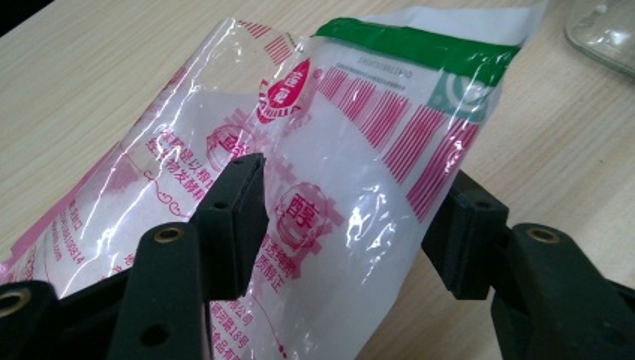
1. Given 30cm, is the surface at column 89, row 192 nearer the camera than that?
Yep.
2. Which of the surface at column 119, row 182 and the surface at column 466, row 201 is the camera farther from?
The surface at column 119, row 182.
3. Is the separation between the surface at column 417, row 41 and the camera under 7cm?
Nope.
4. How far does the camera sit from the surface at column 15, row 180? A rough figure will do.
21cm.
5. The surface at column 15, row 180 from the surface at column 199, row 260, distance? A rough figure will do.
23cm.
